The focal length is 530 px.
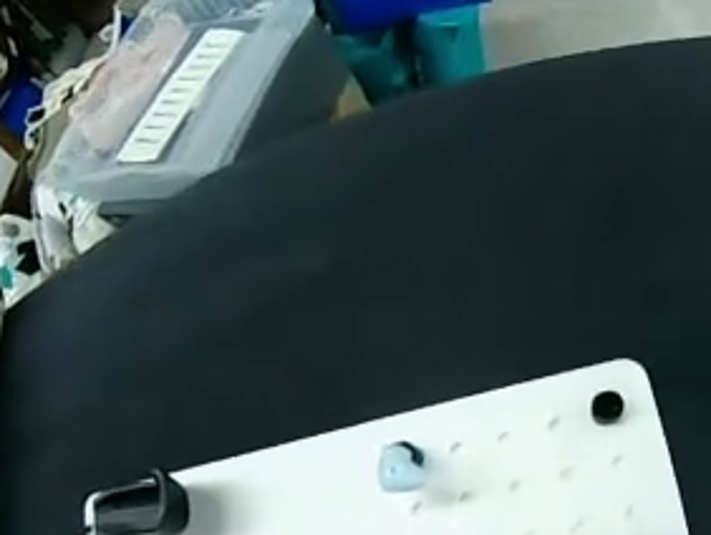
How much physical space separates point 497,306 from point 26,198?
129.1 cm

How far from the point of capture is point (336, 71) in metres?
0.733

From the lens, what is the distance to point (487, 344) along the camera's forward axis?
0.721 ft

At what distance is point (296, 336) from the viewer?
0.261 m

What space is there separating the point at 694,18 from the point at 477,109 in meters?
1.547

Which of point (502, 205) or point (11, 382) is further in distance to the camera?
point (11, 382)

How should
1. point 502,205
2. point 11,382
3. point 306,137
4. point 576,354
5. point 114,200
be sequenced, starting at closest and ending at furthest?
point 576,354 → point 502,205 → point 306,137 → point 11,382 → point 114,200

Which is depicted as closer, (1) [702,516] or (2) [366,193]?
(1) [702,516]

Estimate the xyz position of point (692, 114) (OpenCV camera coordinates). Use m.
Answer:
(0.173, -0.097, 0.243)

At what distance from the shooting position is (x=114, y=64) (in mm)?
834

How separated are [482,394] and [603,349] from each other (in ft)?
0.179

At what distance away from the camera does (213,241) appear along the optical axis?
32.3 cm

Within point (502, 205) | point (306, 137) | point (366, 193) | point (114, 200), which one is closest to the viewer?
point (502, 205)

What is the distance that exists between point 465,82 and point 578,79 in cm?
6.7

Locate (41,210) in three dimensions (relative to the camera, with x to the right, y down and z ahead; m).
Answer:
(-0.594, -0.149, 0.891)

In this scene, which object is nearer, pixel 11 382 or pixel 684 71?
pixel 684 71

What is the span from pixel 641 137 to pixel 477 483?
0.195 m

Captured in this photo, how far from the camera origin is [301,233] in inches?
11.59

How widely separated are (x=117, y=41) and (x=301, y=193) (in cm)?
109.9

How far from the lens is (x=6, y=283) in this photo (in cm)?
75.7

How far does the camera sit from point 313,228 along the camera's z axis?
292mm

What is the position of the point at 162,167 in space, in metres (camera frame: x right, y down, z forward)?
(-0.189, -0.106, 0.498)

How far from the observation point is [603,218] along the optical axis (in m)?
0.229
